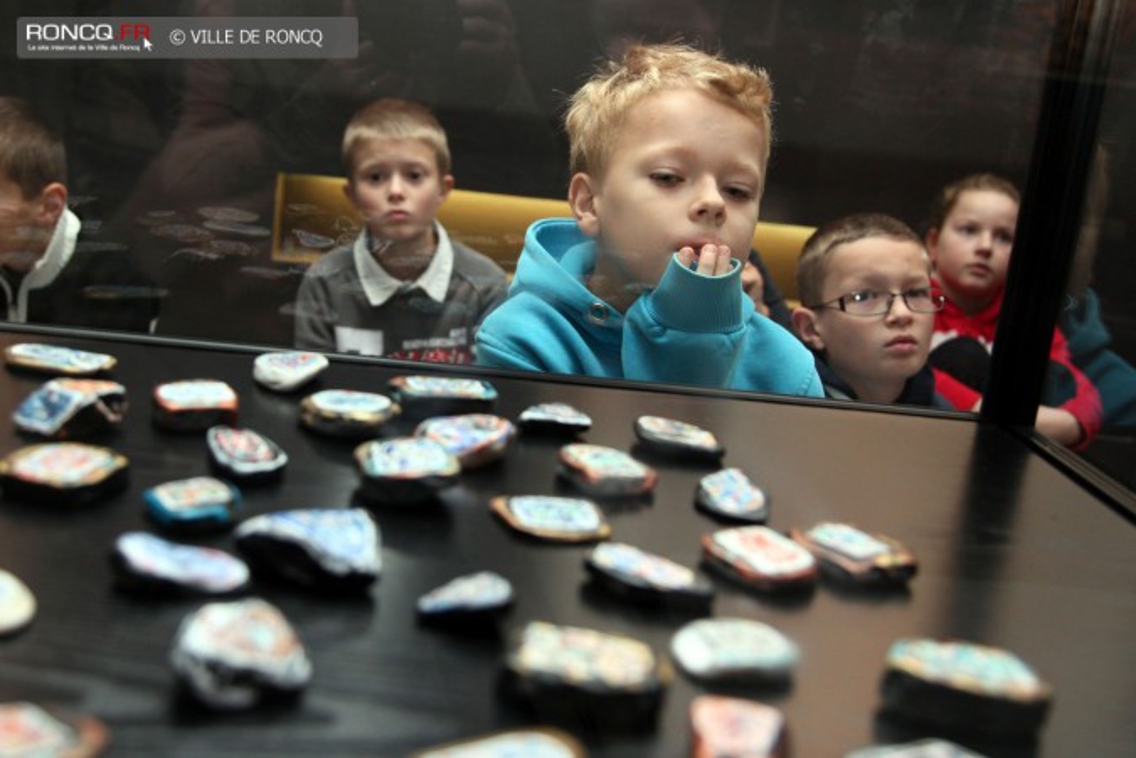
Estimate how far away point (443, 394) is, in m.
0.89
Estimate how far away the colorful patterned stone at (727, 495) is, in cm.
74.7
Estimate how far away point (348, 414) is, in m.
0.81
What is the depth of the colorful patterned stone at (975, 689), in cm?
51.6
